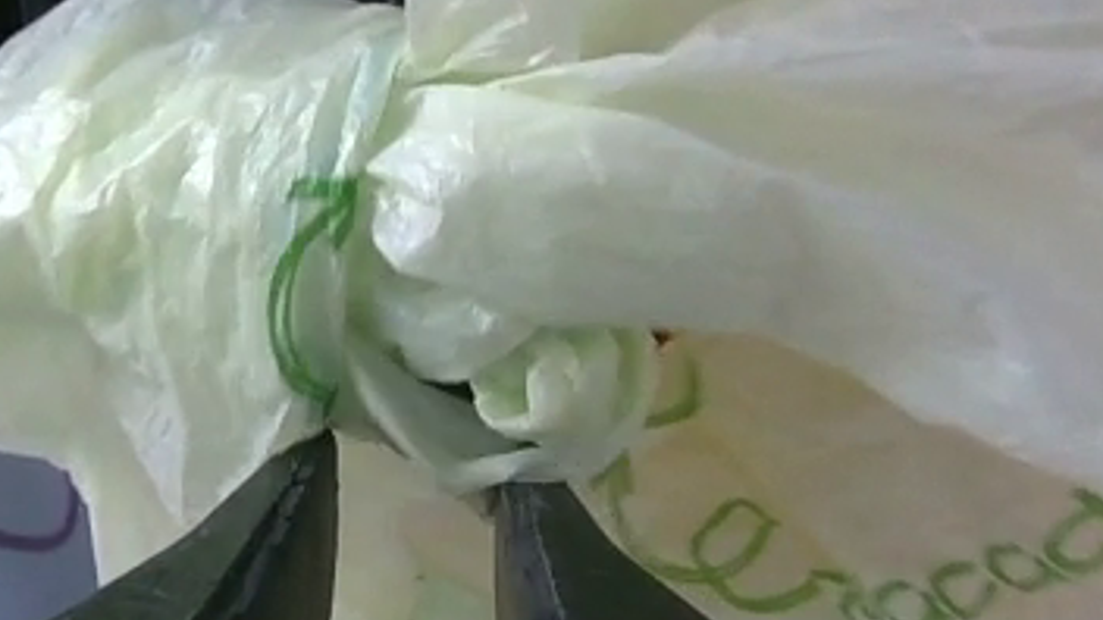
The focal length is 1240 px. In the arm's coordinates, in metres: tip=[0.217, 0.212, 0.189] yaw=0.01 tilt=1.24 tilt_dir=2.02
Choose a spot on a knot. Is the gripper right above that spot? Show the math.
Knot: at (437, 352)
Where the gripper would land: (409, 462)
Error right in the image ≈ 0.021 m
Error up in the image ≈ 0.011 m
Image right, in the arm's axes = (cos(yaw), sin(yaw)) = (cos(0.01), sin(0.01)) = (1.000, 0.010)
Image up, in the arm's axes = (-sin(yaw), cos(yaw)) = (-0.010, 1.000)
Move = error right × image right + error up × image up = 0.021 × (1.000, 0.010) + 0.011 × (-0.010, 1.000) = (0.021, 0.011) m
Goal = tip + move = (0.217, 0.212) + (0.021, 0.011) = (0.238, 0.223) m
Distance to move = √(0.021² + 0.011²) = 0.024 m
Lined up (within 0.02 m)? 0.024 ≥ 0.02, so no
